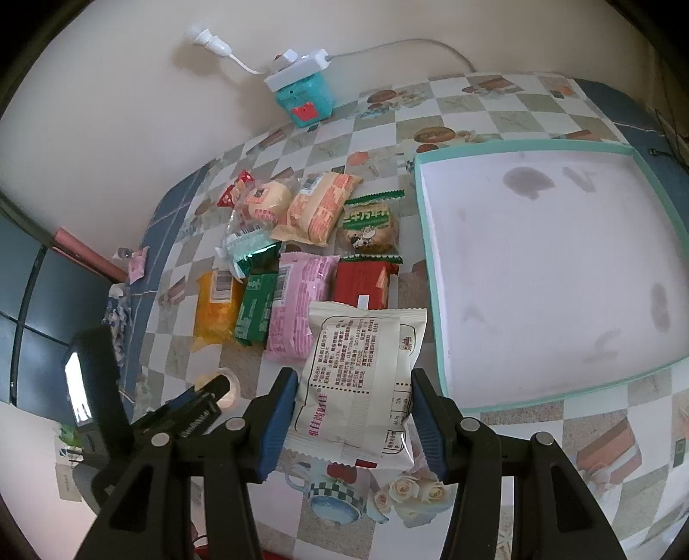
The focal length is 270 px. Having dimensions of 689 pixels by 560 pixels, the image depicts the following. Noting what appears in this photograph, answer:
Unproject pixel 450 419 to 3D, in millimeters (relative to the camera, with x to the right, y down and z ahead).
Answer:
(34, 38, 77)

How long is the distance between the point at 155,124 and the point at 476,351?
78.5 centimetres

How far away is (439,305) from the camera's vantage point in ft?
0.58

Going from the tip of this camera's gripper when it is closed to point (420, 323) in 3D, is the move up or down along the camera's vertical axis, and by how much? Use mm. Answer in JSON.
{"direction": "up", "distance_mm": 27}

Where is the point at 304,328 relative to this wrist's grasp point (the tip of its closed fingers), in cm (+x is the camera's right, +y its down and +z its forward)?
(-3.6, -1.7, 7.8)

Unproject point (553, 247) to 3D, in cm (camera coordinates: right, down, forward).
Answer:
(17.2, -4.7, 17.1)

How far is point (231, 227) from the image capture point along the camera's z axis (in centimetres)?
31.4

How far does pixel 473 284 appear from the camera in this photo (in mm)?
191

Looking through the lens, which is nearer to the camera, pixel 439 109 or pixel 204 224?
pixel 439 109

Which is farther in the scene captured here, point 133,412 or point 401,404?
point 133,412

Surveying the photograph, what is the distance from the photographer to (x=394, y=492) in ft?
0.52

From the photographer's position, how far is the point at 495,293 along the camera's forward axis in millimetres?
182

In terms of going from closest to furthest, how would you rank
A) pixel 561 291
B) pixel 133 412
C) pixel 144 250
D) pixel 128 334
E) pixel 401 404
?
pixel 401 404 < pixel 561 291 < pixel 133 412 < pixel 128 334 < pixel 144 250

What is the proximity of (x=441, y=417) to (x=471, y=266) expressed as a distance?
152mm

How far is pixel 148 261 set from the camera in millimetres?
488

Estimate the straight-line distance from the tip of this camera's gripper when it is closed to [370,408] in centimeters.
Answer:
2.6

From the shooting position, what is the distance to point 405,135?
28.9cm

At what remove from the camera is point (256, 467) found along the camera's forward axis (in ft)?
0.20

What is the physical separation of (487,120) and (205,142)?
0.61 metres

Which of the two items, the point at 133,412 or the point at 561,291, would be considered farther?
the point at 133,412

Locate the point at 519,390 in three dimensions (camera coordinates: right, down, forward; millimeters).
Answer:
(120, 61, 152)

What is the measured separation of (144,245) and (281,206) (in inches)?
21.94

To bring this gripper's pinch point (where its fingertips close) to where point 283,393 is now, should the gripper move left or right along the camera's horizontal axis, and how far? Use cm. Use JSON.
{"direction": "left", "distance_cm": 2.6}

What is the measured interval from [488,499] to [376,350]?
8.2cm

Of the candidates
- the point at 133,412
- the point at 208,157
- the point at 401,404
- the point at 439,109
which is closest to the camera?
the point at 401,404

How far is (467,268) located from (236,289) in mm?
228

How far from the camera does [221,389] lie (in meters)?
0.22
